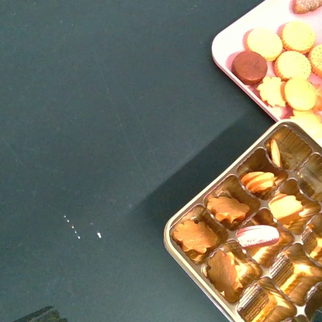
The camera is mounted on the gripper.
The actual distance between the surface at [268, 65] and the surface at [66, 62] is close to 254 mm.
The actual distance between the surface at [11, 107] and the surface at [19, 19] is close to 125 mm.
The actual distance between the surface at [81, 67] and the surface at [8, 293] is close to 259 mm.
In camera coordinates, the surface at [66, 62] has a depth of 369 mm.
The surface at [8, 293] appears at a camera distance of 292 mm.
The depth of the surface at [268, 65] is 368 mm.
Between the surface at [261, 264] and the surface at [19, 19], the one closer to the camera is the surface at [261, 264].
